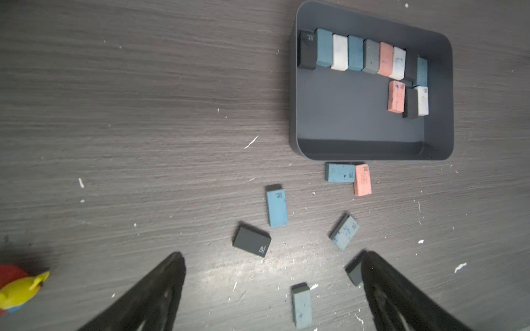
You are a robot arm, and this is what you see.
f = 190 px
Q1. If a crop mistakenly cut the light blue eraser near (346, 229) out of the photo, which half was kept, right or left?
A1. left

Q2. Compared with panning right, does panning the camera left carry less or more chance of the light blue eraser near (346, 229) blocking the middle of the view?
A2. less

